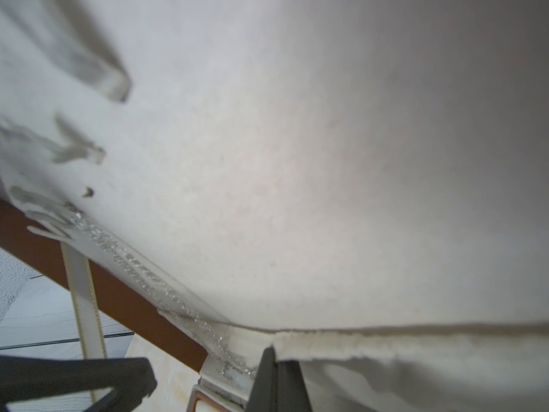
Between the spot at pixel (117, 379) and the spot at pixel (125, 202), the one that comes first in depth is the spot at pixel (125, 202).
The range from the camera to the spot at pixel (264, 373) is 7 cm.
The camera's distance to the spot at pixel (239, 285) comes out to 7 cm.
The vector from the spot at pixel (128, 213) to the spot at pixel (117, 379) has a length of 7 cm.
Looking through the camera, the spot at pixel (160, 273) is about 9 cm away.
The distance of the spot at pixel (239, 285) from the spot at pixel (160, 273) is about 4 cm.
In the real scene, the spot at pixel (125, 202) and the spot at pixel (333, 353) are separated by 7 cm, point to point.
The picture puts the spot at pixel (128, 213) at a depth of 7 cm.
